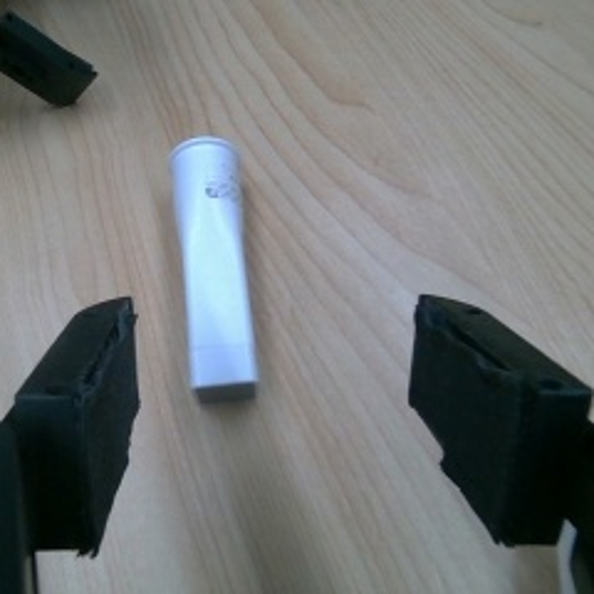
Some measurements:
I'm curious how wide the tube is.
1.9 cm

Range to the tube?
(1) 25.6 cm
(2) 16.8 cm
2

